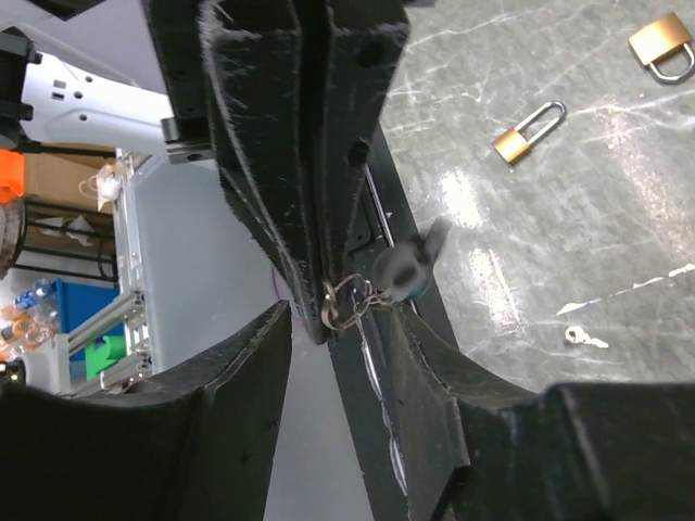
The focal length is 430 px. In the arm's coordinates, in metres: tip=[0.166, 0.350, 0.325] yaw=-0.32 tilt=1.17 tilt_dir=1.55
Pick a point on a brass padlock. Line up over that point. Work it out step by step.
Brass padlock: pixel (510, 145)
Going straight down, the gripper lands at: (541, 333)
Error right in the image ≈ -0.010 m
Error up in the image ≈ 0.186 m
Image right, in the arm's axes = (cos(yaw), sin(yaw)) = (cos(-0.32), sin(-0.32)) = (0.949, -0.315)
Image up, in the arm's axes = (-sin(yaw), cos(yaw)) = (0.315, 0.949)
Move = error right · image right + error up · image up = -0.010 · (0.949, -0.315) + 0.186 · (0.315, 0.949) = (0.049, 0.180) m
Target = tip + move = (0.166, 0.350) + (0.049, 0.180) = (0.215, 0.530) m
Distance to move = √(0.049² + 0.180²) = 0.187 m
Lined up before moving (within 0.02 m)? 0.187 ≥ 0.02, so no
